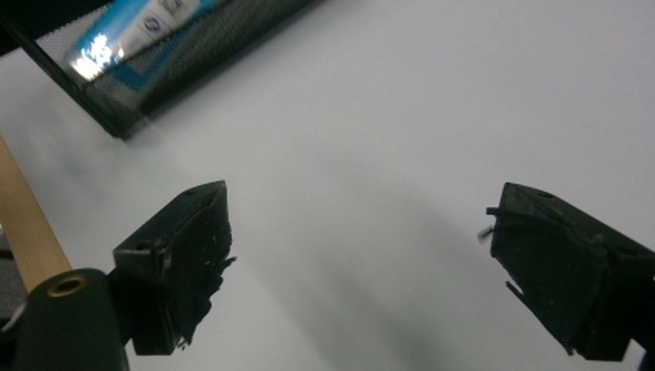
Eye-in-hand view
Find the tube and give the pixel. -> (132, 28)
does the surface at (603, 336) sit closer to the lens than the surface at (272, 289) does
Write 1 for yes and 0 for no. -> 1
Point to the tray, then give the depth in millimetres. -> (193, 65), 299 mm
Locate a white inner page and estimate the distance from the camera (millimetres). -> No white inner page in view, so I can't say.
